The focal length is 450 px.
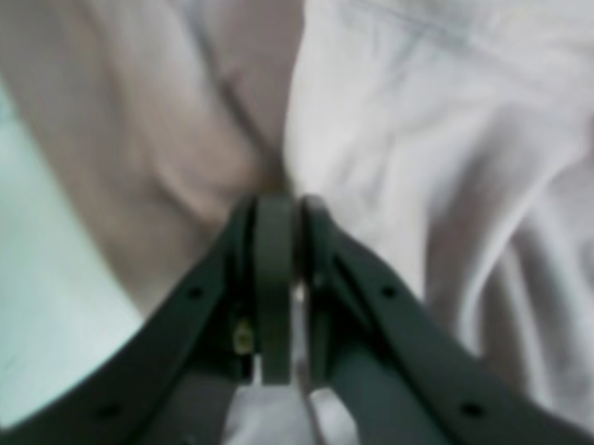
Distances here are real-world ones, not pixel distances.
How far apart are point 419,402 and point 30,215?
20.1 centimetres

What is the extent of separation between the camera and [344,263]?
94 mm

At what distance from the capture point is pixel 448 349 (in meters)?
0.068

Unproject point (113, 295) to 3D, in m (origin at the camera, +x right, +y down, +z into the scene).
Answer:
(-0.080, 0.032, 0.194)

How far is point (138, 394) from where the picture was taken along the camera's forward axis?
5.9 centimetres

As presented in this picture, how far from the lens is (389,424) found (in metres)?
0.070

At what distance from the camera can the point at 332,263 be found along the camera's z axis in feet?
0.314

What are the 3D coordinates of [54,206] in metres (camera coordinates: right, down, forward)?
(-0.110, -0.007, 0.201)

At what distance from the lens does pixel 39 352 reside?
0.640 feet

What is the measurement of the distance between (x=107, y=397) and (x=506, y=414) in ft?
0.170

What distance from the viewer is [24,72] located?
20.9 cm

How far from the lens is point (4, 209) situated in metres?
0.204

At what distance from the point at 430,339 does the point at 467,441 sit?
21 mm

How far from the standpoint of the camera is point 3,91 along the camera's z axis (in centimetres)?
21.0

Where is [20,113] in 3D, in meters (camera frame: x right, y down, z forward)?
(-0.128, -0.050, 0.208)
